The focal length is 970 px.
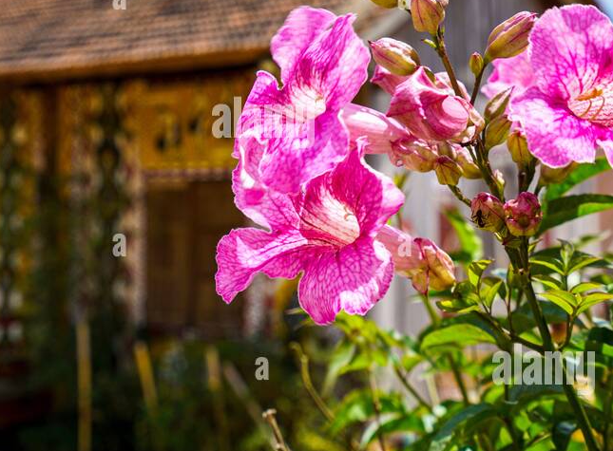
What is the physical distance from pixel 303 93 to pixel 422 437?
0.56m

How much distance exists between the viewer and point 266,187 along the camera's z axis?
0.82 m

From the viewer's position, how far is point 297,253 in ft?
2.90

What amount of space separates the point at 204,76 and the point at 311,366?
3059 millimetres

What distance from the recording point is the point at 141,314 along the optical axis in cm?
987

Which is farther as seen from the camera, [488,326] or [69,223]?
[69,223]

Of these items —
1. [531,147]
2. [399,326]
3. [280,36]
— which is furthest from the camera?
[399,326]

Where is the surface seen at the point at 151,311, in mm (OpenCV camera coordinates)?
(-1573, 875, 9877)

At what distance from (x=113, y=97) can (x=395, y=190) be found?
9.61 metres

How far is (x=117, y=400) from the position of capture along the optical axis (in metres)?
9.19

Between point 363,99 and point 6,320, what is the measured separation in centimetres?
509

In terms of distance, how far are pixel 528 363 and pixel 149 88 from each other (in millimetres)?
9158

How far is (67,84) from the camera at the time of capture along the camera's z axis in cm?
1041

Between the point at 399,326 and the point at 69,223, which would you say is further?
the point at 69,223

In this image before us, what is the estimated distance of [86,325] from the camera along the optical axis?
9.79 meters

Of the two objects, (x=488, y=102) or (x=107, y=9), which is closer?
(x=488, y=102)

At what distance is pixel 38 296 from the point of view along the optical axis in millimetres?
9941

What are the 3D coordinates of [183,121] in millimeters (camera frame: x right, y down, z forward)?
(-1222, -1042, 9613)

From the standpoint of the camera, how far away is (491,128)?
34.0 inches

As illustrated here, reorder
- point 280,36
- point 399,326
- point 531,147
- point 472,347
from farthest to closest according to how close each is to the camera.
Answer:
point 399,326, point 472,347, point 280,36, point 531,147

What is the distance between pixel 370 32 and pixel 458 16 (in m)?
1.69

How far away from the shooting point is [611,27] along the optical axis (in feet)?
2.74

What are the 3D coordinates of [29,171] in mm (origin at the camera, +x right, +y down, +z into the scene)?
(-2995, -585, 10400)
